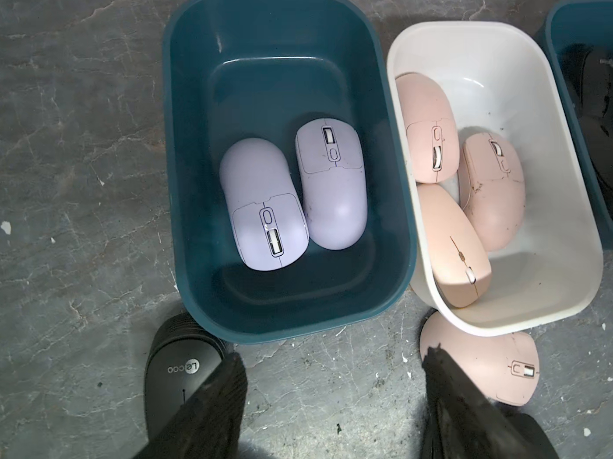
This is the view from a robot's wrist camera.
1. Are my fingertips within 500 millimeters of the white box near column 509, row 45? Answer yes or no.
Yes.
